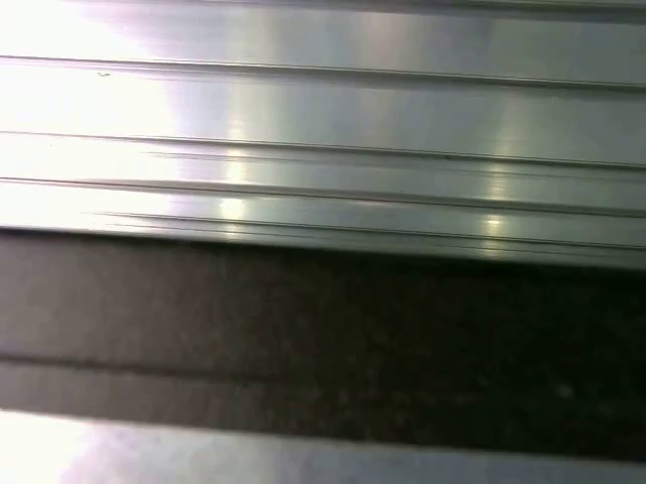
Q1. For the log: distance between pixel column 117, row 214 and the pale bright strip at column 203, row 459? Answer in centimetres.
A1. About 13.3 centimetres, straight-line.

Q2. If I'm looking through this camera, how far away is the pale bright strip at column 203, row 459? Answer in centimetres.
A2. Roughly 18.0 centimetres from the viewpoint.

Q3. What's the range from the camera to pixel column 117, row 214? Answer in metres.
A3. Depth: 0.217 metres.

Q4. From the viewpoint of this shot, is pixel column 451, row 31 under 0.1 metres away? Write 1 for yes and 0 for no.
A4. 0

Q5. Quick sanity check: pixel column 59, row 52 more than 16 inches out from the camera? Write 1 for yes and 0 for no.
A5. 0

